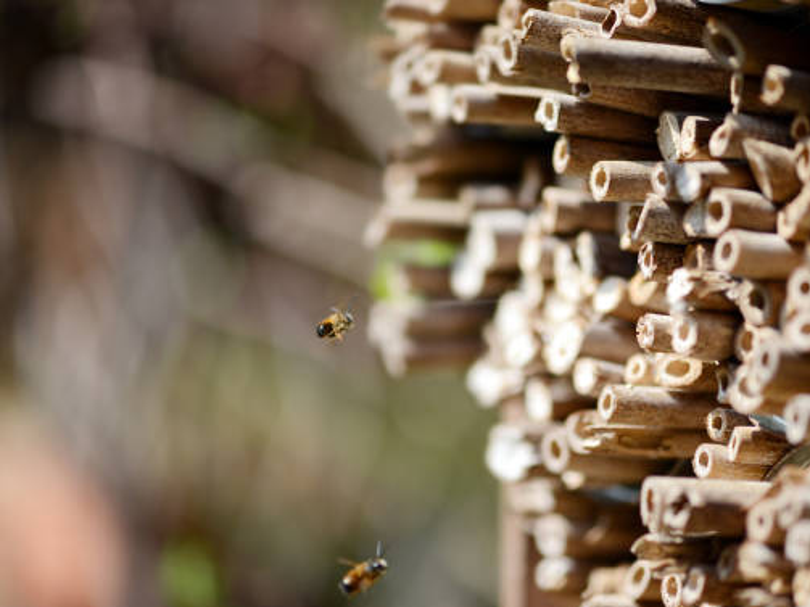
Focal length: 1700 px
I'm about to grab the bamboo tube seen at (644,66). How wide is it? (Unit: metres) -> ~0.010 metres
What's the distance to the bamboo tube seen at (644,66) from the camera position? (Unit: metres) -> ~0.375 metres
